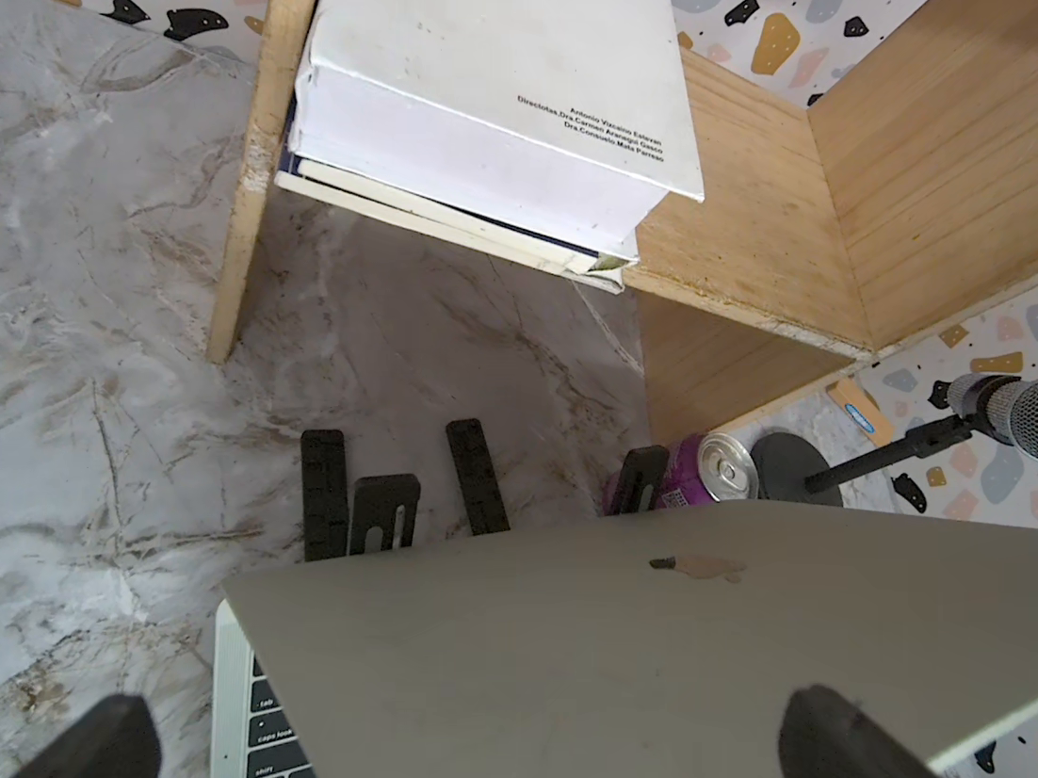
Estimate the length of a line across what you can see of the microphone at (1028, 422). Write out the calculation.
Real span ≈ 4.2 cm
Edges: (1028, 455), (1030, 381)
Apparent span = √((1030 − 1028)² + (455 − 381)²) = 74 px
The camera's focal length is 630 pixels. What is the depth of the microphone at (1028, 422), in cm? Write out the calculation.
Depth = focal length × real span / apparent span = 630 × 4.2 / 74 = 35.8 cm
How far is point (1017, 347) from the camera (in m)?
0.668
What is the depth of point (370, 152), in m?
0.229
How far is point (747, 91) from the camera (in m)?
0.453
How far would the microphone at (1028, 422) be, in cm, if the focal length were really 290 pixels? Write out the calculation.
Depth = focal length × real span / apparent span = 290 × 4.2 / 74 = 16.5 cm
